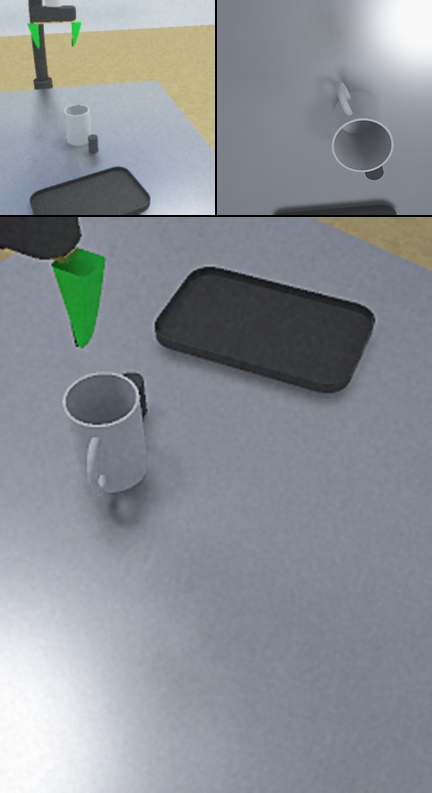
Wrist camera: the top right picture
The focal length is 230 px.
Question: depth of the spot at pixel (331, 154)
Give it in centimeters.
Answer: 42.8 cm

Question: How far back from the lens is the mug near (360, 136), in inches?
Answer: 15.5 in

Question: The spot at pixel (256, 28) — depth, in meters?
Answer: 0.355 m

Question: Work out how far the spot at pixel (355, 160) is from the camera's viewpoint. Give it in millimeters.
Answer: 327 mm

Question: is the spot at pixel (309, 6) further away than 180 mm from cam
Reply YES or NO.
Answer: YES

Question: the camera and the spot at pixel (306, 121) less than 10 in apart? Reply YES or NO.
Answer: NO

